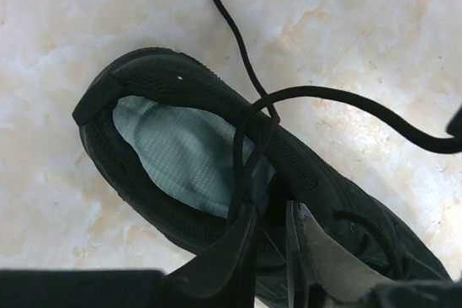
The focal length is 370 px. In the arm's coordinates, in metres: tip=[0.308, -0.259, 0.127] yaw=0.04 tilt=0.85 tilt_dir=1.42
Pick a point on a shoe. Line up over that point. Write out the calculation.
Shoe: at (157, 114)
Going straight down, the gripper lands at: (263, 202)
Error right in the picture ~ -0.051 m
Error up in the picture ~ 0.043 m
Picture right, in the arm's axes = (cos(yaw), sin(yaw)) = (cos(0.04), sin(0.04)) = (0.999, 0.040)
Picture up, in the arm's axes = (-sin(yaw), cos(yaw)) = (-0.040, 0.999)
Move = error right * picture right + error up * picture up = -0.051 * (0.999, 0.040) + 0.043 * (-0.040, 0.999) = (-0.053, 0.041) m
Target = tip + move = (0.308, -0.259) + (-0.053, 0.041) = (0.255, -0.218) m
Distance to move = sqrt((-0.053)**2 + 0.041**2) = 0.067 m
Lined up to begin with (within 0.02 m)? 0.067 >= 0.02, so no
